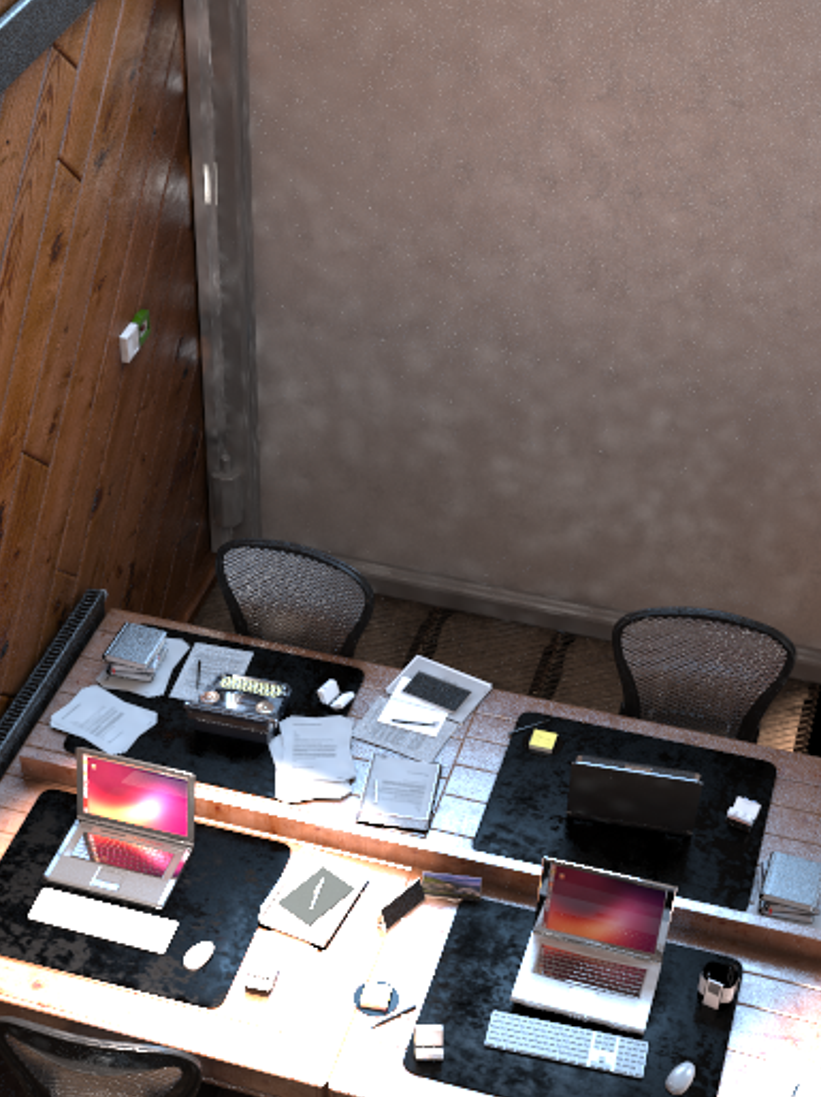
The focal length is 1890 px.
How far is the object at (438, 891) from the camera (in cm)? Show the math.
Edge pixels: (381, 915), (481, 882)
Actual span ≈ 31.7 cm
Span in pixels = √((481 - 381)² + (915 - 882)²) = 105 px
Depth = focal length × actual span / span in pixels = 1890 × 31.7 / 105 = 570.6 cm
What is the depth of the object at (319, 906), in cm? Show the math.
Edge pixels: (338, 856), (290, 937)
Actual span ≈ 28.0 cm
Span in pixels = √((338 - 290)² + (937 - 856)²) = 94 px
Depth = focal length × actual span / span in pixels = 1890 × 28.0 / 94 = 563.0 cm
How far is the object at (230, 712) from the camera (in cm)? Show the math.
Edge pixels: (187, 703), (279, 718)
Actual span ≈ 31.0 cm
Span in pixels = √((279 - 187)² + (718 - 703)²) = 93 px
Depth = focal length × actual span / span in pixels = 1890 × 31.0 / 93 = 630.0 cm
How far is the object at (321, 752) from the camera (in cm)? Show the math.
Edge pixels: (277, 760), (352, 760)
Actual span ≈ 24.2 cm
Span in pixels = 352 - 277 = 75 px
Depth = focal length × actual span / span in pixels = 1890 × 24.2 / 75 = 609.8 cm
